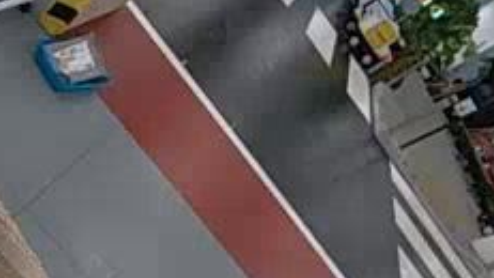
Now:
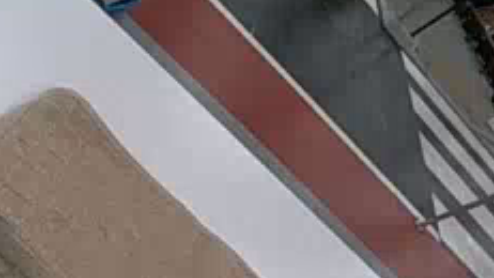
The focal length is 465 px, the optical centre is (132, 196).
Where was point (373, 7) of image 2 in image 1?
[366, 116]
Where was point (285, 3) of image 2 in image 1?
[274, 102]
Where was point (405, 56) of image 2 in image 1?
[393, 167]
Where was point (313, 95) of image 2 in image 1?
[288, 197]
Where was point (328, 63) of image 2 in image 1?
[310, 166]
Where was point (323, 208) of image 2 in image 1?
out of view
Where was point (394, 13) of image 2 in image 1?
[386, 124]
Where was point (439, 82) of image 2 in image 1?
[425, 197]
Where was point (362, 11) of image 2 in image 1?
[354, 119]
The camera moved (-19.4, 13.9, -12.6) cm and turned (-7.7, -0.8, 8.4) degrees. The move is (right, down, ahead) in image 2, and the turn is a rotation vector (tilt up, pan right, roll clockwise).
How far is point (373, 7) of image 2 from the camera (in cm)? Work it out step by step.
Same point in image 1: (366, 116)
Lens distortion: small
With the camera's turn undone = (366, 116) rotated by (7.7, 0.8, -8.4) degrees = (364, 13)
Shift in x = 364 - 373 = -9 px, too small to triangulate
Estimated depth ≈ 588.6 cm
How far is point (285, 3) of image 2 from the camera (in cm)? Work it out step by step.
Same point in image 1: (274, 102)
Lens distortion: small
With the camera's turn undone = (274, 102) rotated by (7.7, 0.8, -8.4) degrees = (266, 13)
Shift in x = 266 - 285 = -19 px
Pixels from centre = 266 - 132 = 134 px
Depth = (focal length · move right - pixels from centre · move ahead) / shift = (465 · (-19.4) - 134 · (-12.6)) / (-19) = (-9021 - (-1688.4)) / (-19) = -7332.6 / (-19) = 385.9 cm
